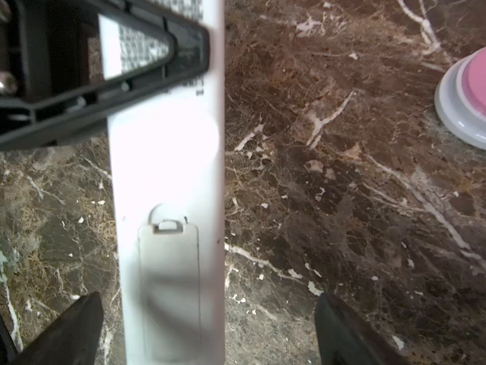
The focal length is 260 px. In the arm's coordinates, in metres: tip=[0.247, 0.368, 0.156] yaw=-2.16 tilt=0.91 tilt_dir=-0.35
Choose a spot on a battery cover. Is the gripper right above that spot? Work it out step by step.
Battery cover: at (170, 283)
Going straight down, the gripper lands at: (216, 305)
Error right in the image: about -0.018 m
Error up in the image: about 0.009 m
Image right, in the arm's axes = (cos(yaw), sin(yaw)) = (cos(-2.16), sin(-2.16)) = (-0.556, -0.831)
Image up, in the arm's axes = (-sin(yaw), cos(yaw)) = (0.831, -0.556)
Move = error right * image right + error up * image up = -0.018 * (-0.556, -0.831) + 0.009 * (0.831, -0.556) = (0.017, 0.010) m
New position = tip + move = (0.247, 0.368) + (0.017, 0.010) = (0.264, 0.378) m
Length of the move = sqrt(0.017^2 + 0.010^2) = 0.01972 m
Lined up (within 0.02 m)? 0.01972 < 0.02, so yes
